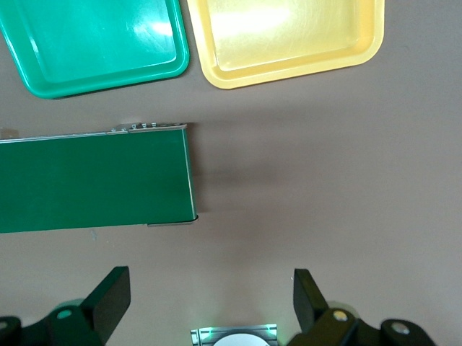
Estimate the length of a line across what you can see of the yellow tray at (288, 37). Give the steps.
Actual span ~ 26.4 cm
Opposite edges: (197, 44), (380, 44)
Apparent span = 380 - 197 = 183 px
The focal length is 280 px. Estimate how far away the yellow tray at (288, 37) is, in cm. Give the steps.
Depth = focal length * actual span / apparent span = 280 * 26.4 / 183 = 40.4 cm
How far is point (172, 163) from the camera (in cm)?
41.8
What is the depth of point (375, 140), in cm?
47.9
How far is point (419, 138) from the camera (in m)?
0.478
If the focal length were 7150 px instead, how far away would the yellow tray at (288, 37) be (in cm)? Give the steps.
Depth = focal length * actual span / apparent span = 7150 * 26.4 / 183 = 1031.5 cm
